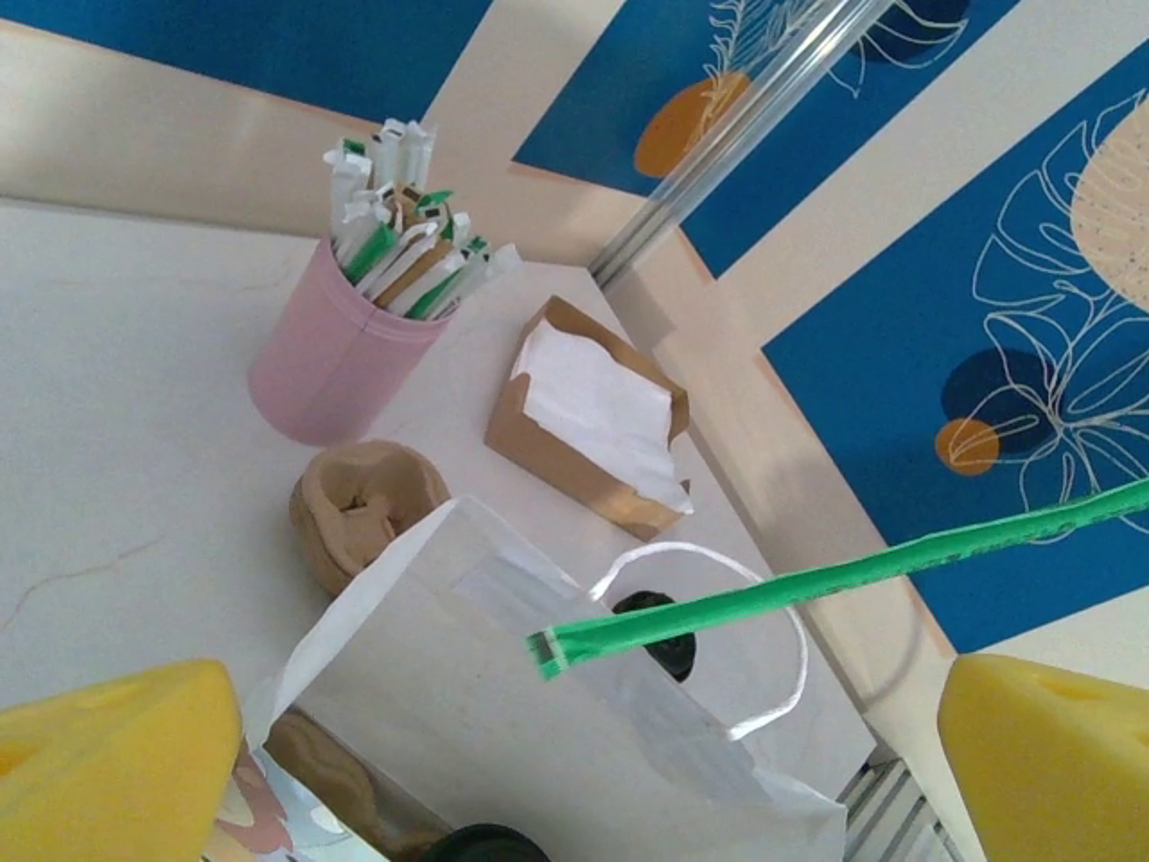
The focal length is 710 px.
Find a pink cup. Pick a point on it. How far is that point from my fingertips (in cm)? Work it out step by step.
Where the fingertips would meet: pixel (587, 693), depth ≈ 9.4 cm
Pink cup: pixel (336, 358), depth ≈ 48.4 cm
Forward = object depth − fingertip depth = 48.4 − 9.4 = 39.0 cm
Right of the fingertips ≈ -16.6 cm
Down from the fingertips ≈ -8.4 cm
Distance = √(forward² + right² + down²) = √(39.0² + (-16.6)² + (-8.4)²) = 43.2 cm
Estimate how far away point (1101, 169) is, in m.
0.653
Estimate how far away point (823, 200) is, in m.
0.825
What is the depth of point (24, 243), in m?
0.495
